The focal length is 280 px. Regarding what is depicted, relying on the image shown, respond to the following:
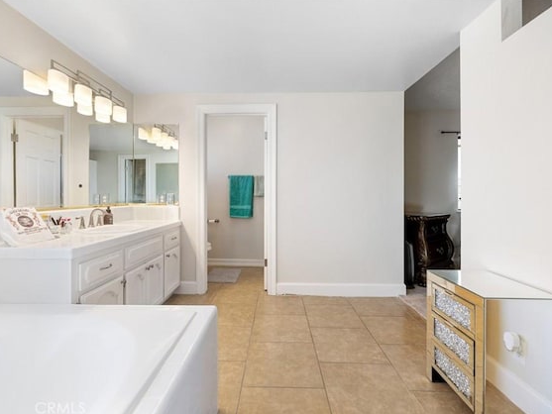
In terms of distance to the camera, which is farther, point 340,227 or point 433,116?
point 433,116

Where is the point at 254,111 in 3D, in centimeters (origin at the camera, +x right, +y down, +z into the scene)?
(-24, -104, 301)

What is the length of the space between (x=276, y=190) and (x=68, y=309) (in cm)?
215

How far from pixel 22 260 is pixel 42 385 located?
650 millimetres

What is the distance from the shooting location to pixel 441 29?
75.0 inches

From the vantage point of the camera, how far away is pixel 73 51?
2.06m

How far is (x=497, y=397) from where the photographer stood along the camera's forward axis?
1.27 metres

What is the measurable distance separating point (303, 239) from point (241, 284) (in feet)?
3.40

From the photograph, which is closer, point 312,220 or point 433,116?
point 312,220

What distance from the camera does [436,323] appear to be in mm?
1639

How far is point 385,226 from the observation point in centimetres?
310

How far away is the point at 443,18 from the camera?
179 cm

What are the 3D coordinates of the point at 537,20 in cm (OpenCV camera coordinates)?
(124, -89, 137)

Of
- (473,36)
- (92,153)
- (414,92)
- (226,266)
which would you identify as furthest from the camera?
(226,266)

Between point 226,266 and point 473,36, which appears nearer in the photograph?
point 473,36

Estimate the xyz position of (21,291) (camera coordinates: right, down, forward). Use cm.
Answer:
(-126, 42, 132)

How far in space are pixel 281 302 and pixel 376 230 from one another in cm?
128

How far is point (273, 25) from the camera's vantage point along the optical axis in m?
1.80

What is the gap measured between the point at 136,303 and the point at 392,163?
9.18 feet

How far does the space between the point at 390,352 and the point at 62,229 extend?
2406 mm

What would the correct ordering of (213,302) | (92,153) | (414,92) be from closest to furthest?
1. (92,153)
2. (213,302)
3. (414,92)

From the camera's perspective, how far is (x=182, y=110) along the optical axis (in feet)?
9.89

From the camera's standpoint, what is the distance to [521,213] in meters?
1.47
